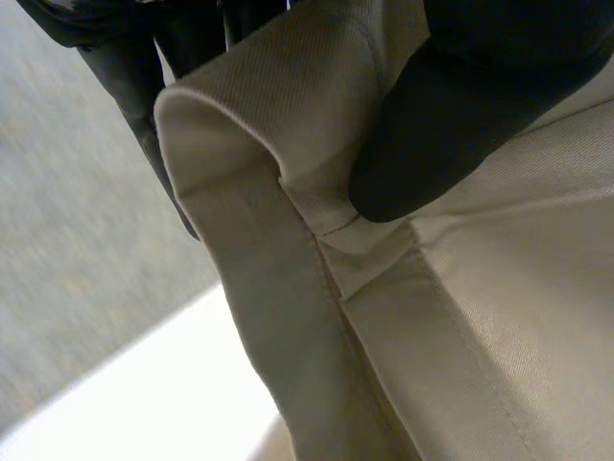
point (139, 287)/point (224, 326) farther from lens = point (139, 287)
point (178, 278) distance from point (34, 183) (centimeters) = 28.1
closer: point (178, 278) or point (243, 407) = point (243, 407)
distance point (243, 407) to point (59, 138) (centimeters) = 51.2
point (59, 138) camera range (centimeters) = 60.0
